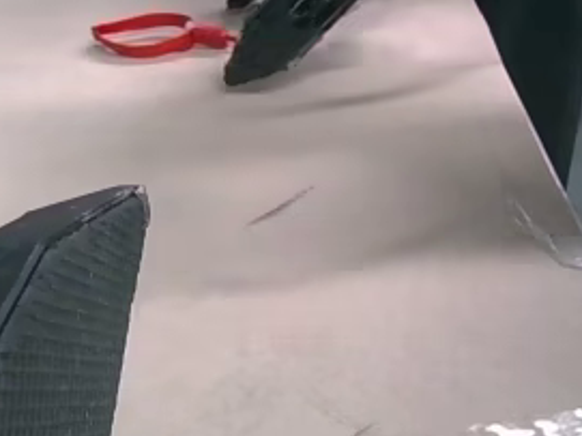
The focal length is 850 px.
Input: Which one is farther, camera-wise: the point at column 5, row 340 or the point at column 299, row 175?
[A] the point at column 5, row 340
[B] the point at column 299, row 175
Output: B
Input: Which one is farther, camera-wise: the point at column 376, row 153 or the point at column 67, row 269?
[A] the point at column 376, row 153
[B] the point at column 67, row 269
Output: A
Input: What depth would a depth sensor at the camera report for the point at column 497, row 63?
[A] 391 millimeters
[B] 248 millimeters
Output: A
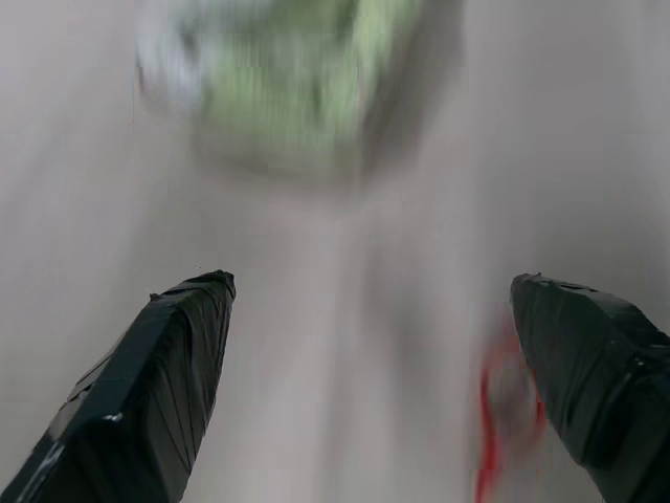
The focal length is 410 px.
Input: Which one is farther, camera-wise: the point at column 198, row 366 or the point at column 399, row 418?
[A] the point at column 399, row 418
[B] the point at column 198, row 366
Output: A
Input: Which one is farther, camera-wise: the point at column 181, row 462 or the point at column 482, row 473?
[A] the point at column 181, row 462
[B] the point at column 482, row 473
Output: B
Input: What depth would a depth sensor at the camera report for the point at column 598, row 401?
[A] 68 millimeters
[B] 141 millimeters
Output: A
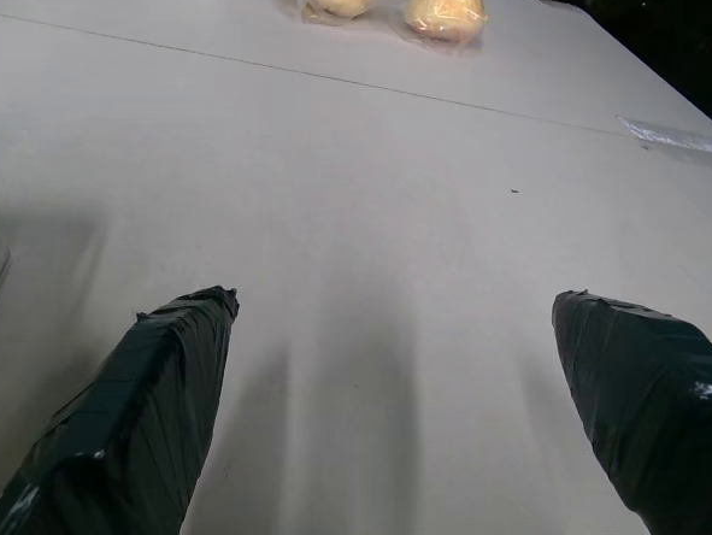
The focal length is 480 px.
Input: Which one is farther, camera-wise: the point at column 204, row 269 or the point at column 453, row 130?
[A] the point at column 453, row 130
[B] the point at column 204, row 269
Output: A
Input: Which one is farther, camera-wise: the point at column 318, row 386 or the point at column 399, row 205?
[A] the point at column 399, row 205
[B] the point at column 318, row 386
Output: A
Input: What depth would a depth sensor at the camera report for the point at column 478, row 476?
[A] 130 millimeters
[B] 90 millimeters
[C] 63 millimeters
[D] 44 millimeters
Output: A
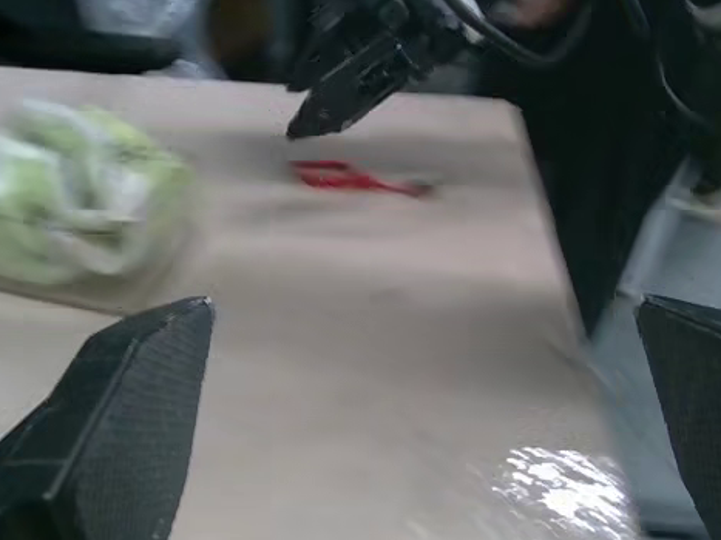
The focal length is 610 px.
Input: Which one is farther, camera-wise: the point at column 652, row 343 or the point at column 534, row 266?
[A] the point at column 652, row 343
[B] the point at column 534, row 266
Output: B
Input: Which one is farther, camera-wise: the point at column 67, row 531 or the point at column 3, row 141?
[A] the point at column 67, row 531
[B] the point at column 3, row 141
Output: B
Input: What depth would a depth sensor at the camera report for the point at column 646, row 164?
[A] 820 millimeters
[B] 2379 millimeters
[C] 1397 millimeters
Output: A
